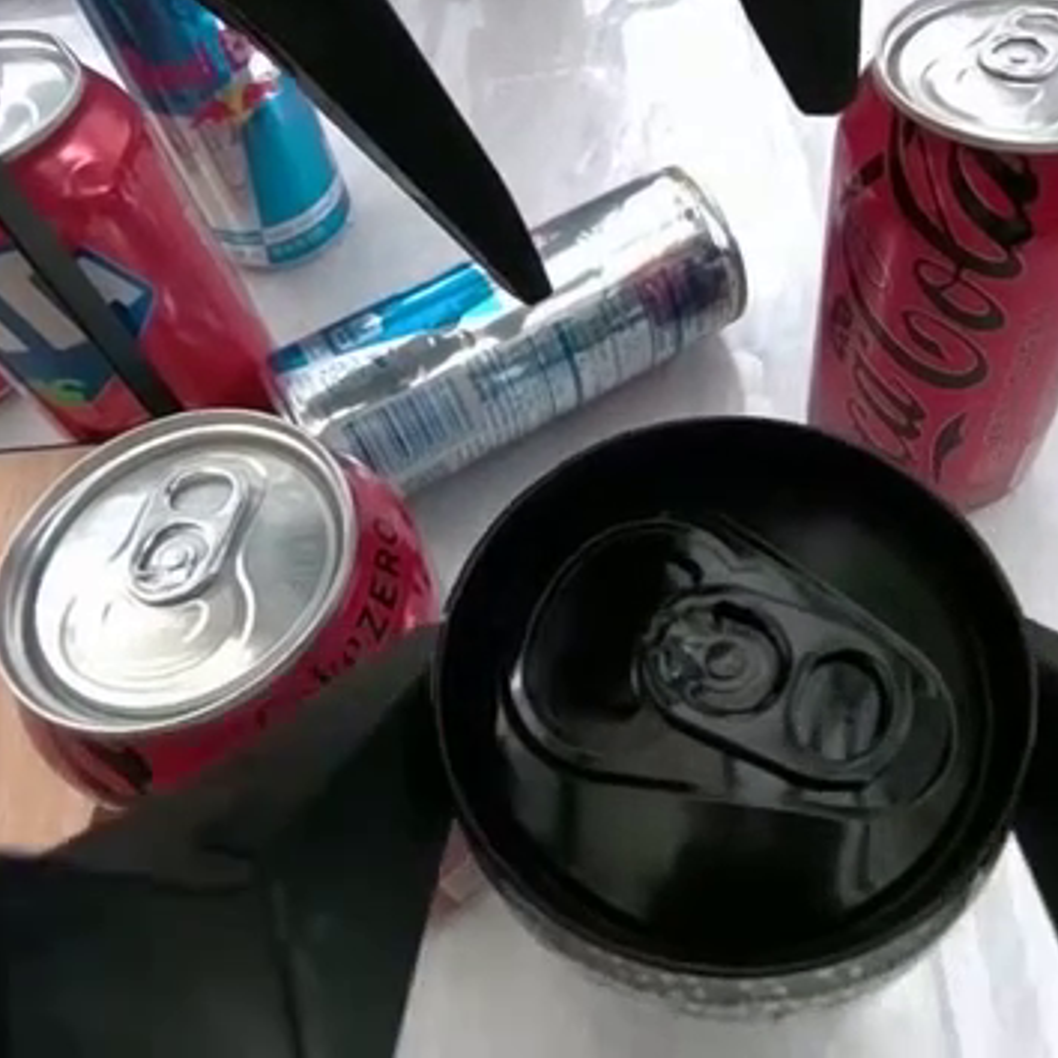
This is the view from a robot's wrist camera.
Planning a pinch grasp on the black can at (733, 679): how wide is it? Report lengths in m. roughly 0.055 meters
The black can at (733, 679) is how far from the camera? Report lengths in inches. roughly 3.7 inches
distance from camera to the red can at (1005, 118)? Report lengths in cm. roughly 17.7 centimeters
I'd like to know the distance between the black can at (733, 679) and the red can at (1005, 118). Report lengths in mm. roughly 135 millimeters
